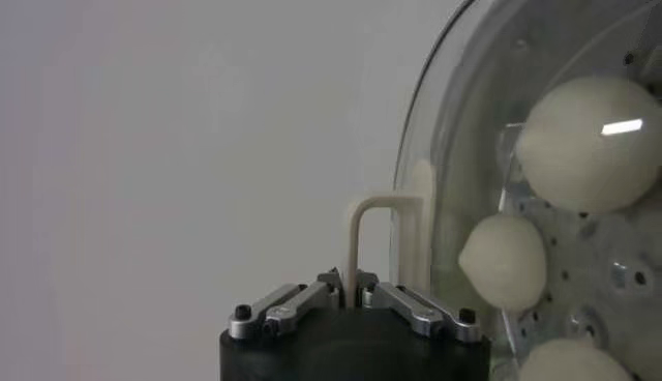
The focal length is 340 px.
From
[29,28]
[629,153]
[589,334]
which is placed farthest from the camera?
[29,28]

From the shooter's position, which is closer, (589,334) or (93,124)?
(589,334)

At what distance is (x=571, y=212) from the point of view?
23.3 centimetres

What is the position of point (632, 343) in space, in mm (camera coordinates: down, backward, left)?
(83, -186, -166)

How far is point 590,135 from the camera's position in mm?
177

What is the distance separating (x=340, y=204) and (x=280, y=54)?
231mm

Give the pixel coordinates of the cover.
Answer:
(456, 115)

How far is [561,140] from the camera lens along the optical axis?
0.19 metres

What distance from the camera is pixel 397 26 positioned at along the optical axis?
1.604 ft

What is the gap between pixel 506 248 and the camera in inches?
10.31

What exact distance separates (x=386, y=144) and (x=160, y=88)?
1.081 ft

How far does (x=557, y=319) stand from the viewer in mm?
246

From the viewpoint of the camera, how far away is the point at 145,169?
48.1cm

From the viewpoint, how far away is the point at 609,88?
180mm

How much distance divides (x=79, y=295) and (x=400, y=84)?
0.56 metres

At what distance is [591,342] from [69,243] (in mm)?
602

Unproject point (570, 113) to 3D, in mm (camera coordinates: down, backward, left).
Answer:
(-43, -186, -131)

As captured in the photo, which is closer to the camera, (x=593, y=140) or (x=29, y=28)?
(x=593, y=140)
